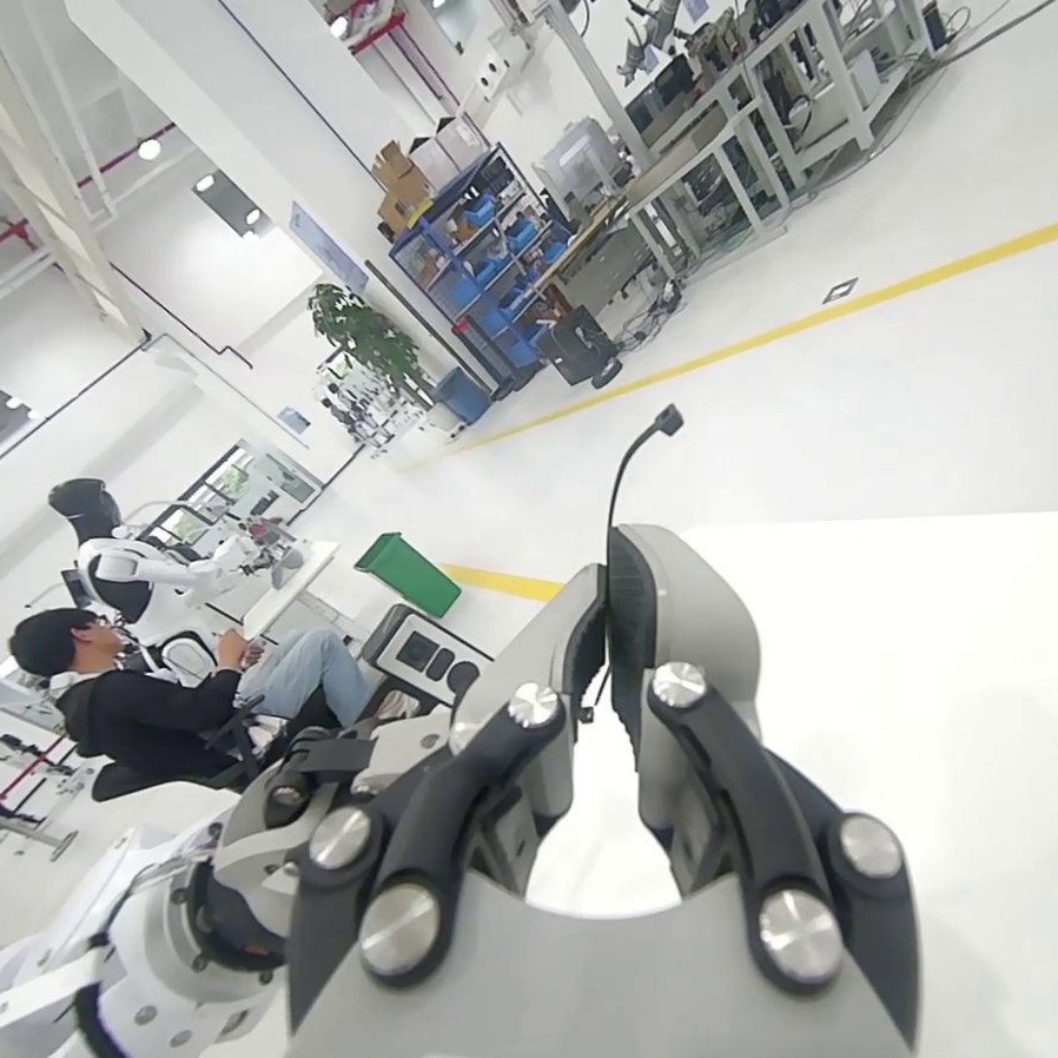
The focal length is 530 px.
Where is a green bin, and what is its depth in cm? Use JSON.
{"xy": [389, 559], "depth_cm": 244.3}
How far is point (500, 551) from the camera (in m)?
2.788
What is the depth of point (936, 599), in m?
0.344
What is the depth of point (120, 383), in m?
5.592
